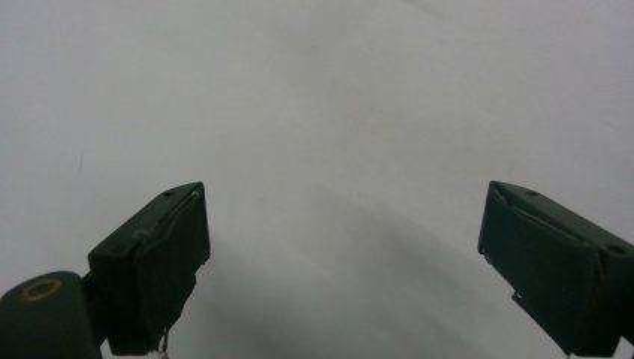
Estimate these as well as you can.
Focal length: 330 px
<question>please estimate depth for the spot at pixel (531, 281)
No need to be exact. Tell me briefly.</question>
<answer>Approximately 0.07m.</answer>
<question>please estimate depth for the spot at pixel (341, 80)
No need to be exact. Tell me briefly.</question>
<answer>Approximately 0.15m.</answer>
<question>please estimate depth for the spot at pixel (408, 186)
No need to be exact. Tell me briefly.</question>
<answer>Approximately 0.14m.</answer>
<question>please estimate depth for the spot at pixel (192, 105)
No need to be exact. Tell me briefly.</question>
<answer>Approximately 0.15m.</answer>
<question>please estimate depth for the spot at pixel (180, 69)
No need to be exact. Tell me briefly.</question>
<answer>Approximately 0.16m.</answer>
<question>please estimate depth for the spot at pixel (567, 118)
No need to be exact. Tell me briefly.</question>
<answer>Approximately 0.15m.</answer>
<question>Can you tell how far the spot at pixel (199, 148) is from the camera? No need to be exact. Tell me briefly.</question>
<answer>Maybe 0.15m.</answer>
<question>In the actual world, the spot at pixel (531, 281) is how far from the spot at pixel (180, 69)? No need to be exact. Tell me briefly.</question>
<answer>Close to 0.16m.</answer>
